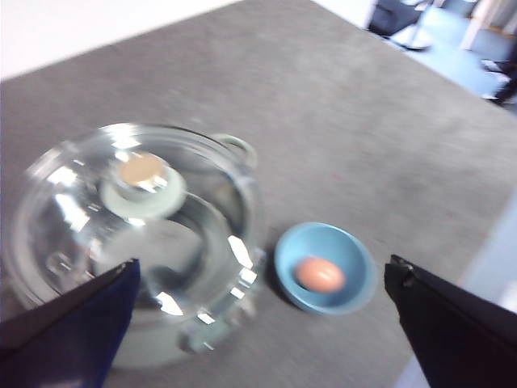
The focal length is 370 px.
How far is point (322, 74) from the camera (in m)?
0.803
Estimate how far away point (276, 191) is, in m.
0.588
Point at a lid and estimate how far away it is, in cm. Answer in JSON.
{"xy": [73, 217], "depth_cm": 36.5}
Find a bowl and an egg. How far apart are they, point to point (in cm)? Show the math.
Bowl: pixel (283, 259), depth ≈ 47.8 cm
Egg: pixel (318, 274), depth ≈ 47.5 cm
Offset across the image ≈ 4.8 cm
Depth offset = 47.8 − 47.5 = 0.3 cm
Distance = √(offset across the image² + depth offset²) = √(4.8² + 0.3²) = 4.8 cm
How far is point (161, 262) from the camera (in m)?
0.456
